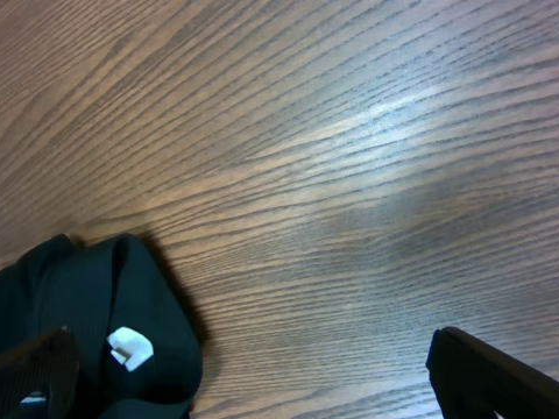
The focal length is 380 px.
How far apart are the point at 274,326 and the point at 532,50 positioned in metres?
0.217

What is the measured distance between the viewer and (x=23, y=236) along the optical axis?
1.091 ft

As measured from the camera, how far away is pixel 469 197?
214 millimetres

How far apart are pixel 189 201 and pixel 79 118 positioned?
0.394ft

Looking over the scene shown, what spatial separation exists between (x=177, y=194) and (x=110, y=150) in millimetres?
70

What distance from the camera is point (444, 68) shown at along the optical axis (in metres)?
0.210

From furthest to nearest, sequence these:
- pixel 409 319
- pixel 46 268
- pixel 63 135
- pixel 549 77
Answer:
pixel 63 135, pixel 46 268, pixel 409 319, pixel 549 77

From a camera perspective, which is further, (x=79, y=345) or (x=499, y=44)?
(x=79, y=345)

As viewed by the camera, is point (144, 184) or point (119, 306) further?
point (144, 184)

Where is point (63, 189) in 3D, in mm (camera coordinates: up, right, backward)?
(17, -185, -309)

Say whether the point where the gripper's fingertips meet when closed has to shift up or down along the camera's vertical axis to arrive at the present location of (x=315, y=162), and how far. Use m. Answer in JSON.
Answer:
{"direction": "up", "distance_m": 0.064}

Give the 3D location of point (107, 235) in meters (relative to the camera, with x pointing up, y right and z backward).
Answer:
(-0.021, -0.141, -0.300)

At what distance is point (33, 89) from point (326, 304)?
297mm

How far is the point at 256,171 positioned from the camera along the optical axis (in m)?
0.252

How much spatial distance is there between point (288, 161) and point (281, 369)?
0.145m

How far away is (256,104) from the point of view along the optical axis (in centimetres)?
24.6

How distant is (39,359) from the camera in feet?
0.247

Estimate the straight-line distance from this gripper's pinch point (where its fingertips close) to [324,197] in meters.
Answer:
0.155

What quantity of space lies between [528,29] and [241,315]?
0.237 meters

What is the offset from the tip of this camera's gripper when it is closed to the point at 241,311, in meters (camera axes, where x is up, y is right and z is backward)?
(-0.038, -0.020, -0.174)

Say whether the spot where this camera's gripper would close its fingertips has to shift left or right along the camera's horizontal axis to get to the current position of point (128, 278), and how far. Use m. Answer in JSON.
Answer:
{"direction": "left", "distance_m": 0.100}

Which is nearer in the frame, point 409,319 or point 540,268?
point 540,268

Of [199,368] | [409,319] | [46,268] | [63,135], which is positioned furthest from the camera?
[63,135]

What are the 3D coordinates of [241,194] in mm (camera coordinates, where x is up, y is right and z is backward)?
(10, -26, -257)

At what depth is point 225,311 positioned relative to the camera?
273 mm

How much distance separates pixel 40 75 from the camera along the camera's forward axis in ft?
0.990

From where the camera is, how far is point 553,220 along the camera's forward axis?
204 millimetres
